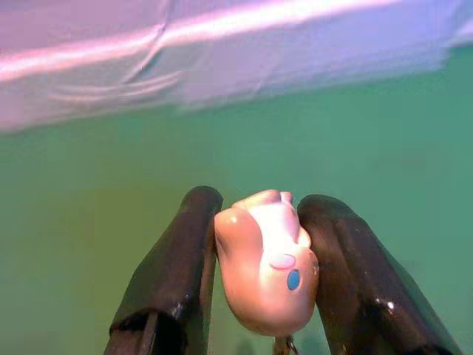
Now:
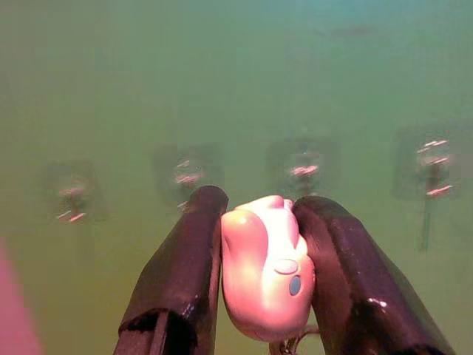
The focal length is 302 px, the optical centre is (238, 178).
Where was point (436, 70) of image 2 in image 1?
out of view
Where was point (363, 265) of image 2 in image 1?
on the gripper
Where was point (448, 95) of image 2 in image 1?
out of view
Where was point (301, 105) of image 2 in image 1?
hidden
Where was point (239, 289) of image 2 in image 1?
moved
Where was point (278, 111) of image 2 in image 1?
hidden
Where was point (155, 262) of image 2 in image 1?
on the gripper
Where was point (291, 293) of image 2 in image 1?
moved
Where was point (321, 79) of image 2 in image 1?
[385, 231]
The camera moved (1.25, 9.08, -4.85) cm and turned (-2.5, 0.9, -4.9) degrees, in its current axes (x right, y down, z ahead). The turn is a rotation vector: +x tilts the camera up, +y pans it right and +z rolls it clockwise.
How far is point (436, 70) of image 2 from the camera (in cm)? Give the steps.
Match in image 1: out of view, so can't triangulate
Depth by eye: about 19.1 cm
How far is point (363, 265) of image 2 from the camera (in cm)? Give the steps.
Match in image 1: it moves with the camera, so can't triangulate
Depth by eye: about 6.1 cm
